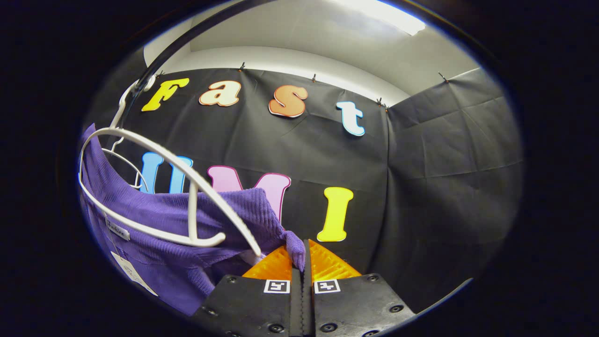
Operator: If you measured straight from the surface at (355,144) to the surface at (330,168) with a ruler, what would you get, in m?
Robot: 0.242 meters.
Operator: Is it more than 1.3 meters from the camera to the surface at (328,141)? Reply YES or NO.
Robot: NO.
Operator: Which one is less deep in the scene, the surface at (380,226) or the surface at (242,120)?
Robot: The surface at (242,120).
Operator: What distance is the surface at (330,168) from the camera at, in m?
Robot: 0.713 meters.
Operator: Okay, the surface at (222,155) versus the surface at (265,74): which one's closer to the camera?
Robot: The surface at (222,155).
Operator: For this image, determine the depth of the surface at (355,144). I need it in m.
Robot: 0.792 meters.
